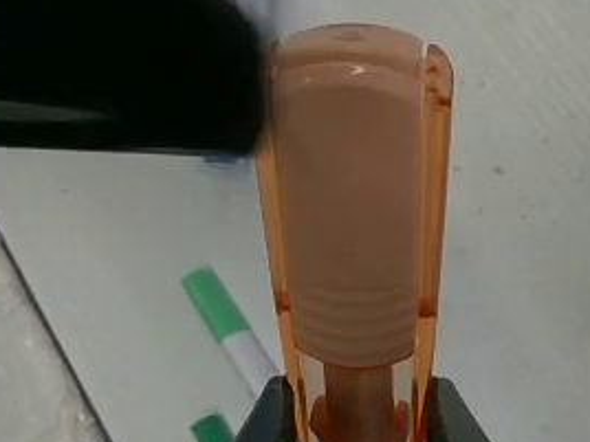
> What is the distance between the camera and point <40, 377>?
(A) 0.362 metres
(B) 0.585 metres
A
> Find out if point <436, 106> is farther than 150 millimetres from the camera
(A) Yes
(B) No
B
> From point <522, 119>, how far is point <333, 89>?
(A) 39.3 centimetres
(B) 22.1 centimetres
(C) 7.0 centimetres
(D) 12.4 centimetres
B
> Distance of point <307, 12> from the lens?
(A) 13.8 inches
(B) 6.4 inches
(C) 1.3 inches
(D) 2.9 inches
A
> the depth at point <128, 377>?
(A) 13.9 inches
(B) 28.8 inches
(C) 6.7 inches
A
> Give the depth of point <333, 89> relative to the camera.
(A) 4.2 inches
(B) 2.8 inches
A
